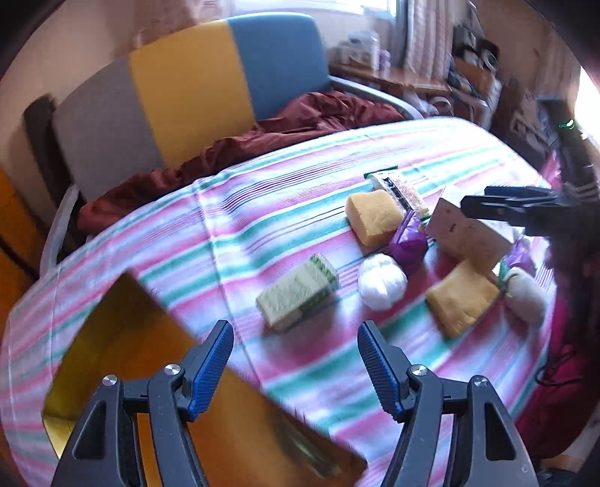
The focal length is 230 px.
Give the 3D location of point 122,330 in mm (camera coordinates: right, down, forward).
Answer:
(-204, 82, 209)

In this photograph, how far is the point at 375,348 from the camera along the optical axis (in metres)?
0.089

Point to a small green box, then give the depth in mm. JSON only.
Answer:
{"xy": [298, 296], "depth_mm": 189}

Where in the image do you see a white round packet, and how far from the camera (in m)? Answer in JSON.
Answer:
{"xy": [381, 282], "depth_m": 0.181}

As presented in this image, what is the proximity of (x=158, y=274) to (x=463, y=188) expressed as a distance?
0.491 m

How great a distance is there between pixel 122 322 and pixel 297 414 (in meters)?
0.215

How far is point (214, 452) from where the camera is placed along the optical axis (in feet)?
0.467

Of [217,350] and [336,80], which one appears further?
[336,80]

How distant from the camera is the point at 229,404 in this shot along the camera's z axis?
0.168 meters

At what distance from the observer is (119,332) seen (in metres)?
0.207

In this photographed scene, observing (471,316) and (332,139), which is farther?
(332,139)

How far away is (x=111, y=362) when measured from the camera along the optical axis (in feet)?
0.616

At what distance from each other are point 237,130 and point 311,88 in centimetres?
35.4

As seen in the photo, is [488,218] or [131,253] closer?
[488,218]

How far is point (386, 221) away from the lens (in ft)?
0.745

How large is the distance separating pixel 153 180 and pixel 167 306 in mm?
299

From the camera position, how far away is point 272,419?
0.160 m

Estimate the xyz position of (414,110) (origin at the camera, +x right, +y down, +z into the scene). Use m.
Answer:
(0.394, -0.496, 0.563)

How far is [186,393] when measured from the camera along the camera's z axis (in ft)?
0.212

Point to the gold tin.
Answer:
(148, 371)
